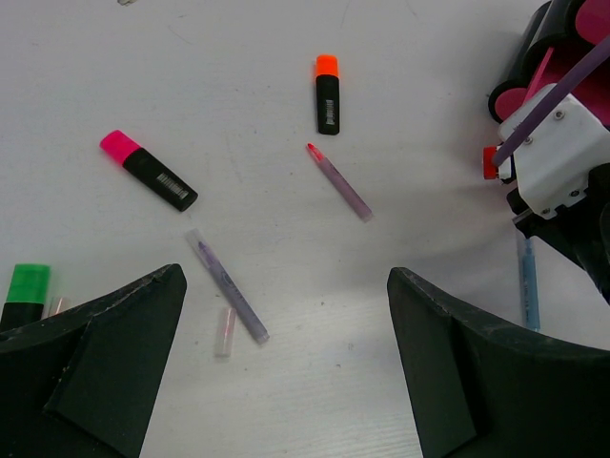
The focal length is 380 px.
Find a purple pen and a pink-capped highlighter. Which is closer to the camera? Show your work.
Purple pen: at (339, 183), depth ≈ 38.9 cm
Pink-capped highlighter: at (121, 148), depth ≈ 35.4 cm
Comparison: 35.4 < 38.9
Closer to the camera: pink-capped highlighter
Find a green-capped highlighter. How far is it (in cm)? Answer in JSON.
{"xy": [26, 298], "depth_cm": 29.2}
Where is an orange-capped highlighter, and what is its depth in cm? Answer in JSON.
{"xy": [327, 66], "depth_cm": 43.5}
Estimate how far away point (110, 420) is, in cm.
9.4
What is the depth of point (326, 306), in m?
0.343
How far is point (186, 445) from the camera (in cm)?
28.4
